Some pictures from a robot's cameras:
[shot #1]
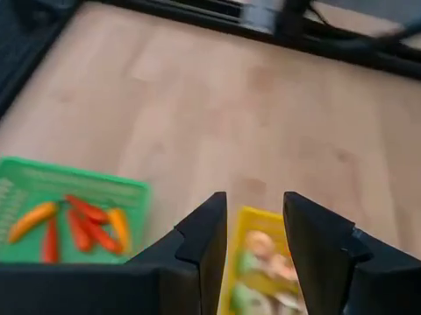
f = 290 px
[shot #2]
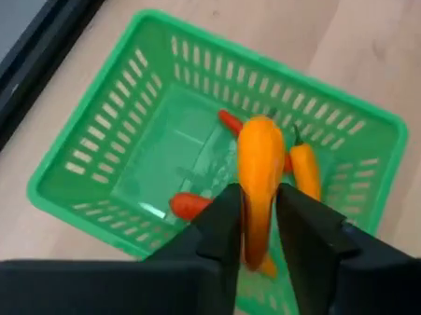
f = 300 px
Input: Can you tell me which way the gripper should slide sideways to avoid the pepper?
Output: left
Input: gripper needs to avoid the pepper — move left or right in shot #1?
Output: right
